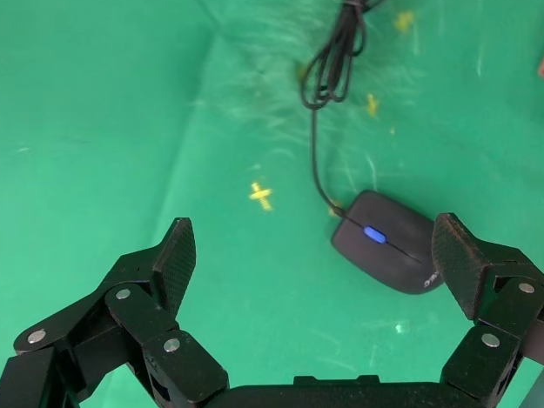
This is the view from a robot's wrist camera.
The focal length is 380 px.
(1) which one closer to camera, pixel (111, 282) or pixel (417, 111)?
Solution: Pixel (111, 282) is nearer.
(2) Of pixel (488, 28) and pixel (308, 343), which sits deeper in the scene?
Solution: Pixel (308, 343) sits farther back.
(3) How far from pixel (111, 282) is pixel (308, 343)?
Solution: Around 229 millimetres.
(4) Depth estimate for pixel (349, 157), please.
Solution: Approximately 261 millimetres.
(5) Estimate the distance from the camera to pixel (446, 306).
Solution: 329 millimetres from the camera.
(6) Could you work out the distance between pixel (446, 306) and pixel (349, 157)?
Solution: Somewhere around 174 millimetres.
(7) Report the point-to-point distance between pixel (492, 220) and pixel (488, 28).
Solution: That's roughly 151 millimetres.
(8) Can you tell how far pixel (492, 220) is from the camera?
Solution: Close to 311 millimetres.
